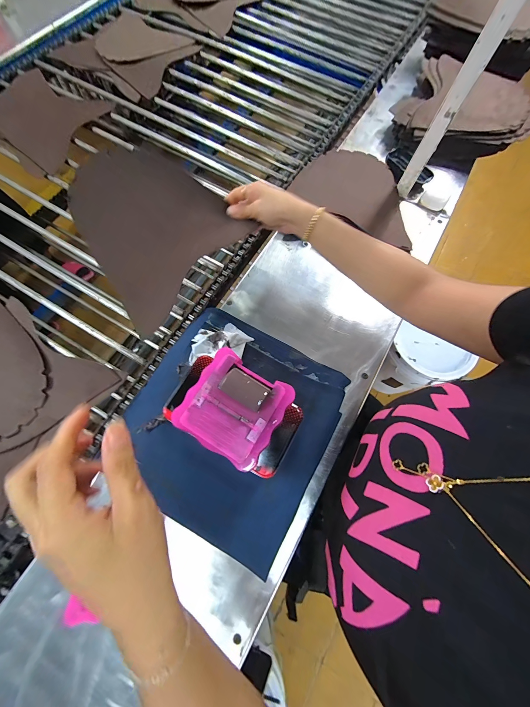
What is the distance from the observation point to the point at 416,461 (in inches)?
8.60

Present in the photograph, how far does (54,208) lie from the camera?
57.6 cm

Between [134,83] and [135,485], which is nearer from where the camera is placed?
[135,485]

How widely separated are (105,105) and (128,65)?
5.40 inches

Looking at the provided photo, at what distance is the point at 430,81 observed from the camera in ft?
2.036

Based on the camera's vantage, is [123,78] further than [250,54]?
No

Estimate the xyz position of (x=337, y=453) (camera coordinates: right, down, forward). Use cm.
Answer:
(11.1, 15.3, 41.1)

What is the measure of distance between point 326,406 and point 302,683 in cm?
106.8

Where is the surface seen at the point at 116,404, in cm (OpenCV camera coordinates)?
(-24.6, 8.4, 44.2)

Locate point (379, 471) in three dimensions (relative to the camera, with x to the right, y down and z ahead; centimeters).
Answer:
(10.2, 10.6, 24.0)

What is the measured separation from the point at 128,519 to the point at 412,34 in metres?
1.388

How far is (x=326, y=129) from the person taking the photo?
0.668m

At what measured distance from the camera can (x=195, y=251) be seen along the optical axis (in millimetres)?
434

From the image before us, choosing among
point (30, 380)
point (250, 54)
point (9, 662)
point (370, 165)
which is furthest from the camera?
point (250, 54)

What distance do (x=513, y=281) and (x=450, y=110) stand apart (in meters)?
1.588

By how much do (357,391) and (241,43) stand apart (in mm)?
1050

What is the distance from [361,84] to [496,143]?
1.341 ft

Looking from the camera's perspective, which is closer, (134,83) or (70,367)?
(70,367)

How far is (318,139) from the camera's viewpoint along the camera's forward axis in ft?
2.162

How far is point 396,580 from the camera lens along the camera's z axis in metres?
0.182

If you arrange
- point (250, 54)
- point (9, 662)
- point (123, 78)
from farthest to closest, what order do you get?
point (250, 54) > point (123, 78) > point (9, 662)

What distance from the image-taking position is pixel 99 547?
151 mm

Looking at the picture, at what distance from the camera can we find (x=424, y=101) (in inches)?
23.98
